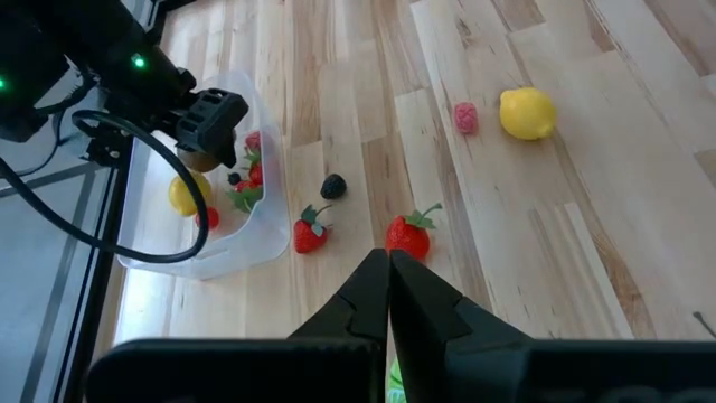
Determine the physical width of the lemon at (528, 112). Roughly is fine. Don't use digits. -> Five centimetres.
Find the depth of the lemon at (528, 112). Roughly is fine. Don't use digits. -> Thirty-one centimetres.
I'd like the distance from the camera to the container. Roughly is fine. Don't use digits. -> Thirty-two centimetres.
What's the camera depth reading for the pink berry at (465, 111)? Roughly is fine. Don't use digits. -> Thirty-four centimetres.
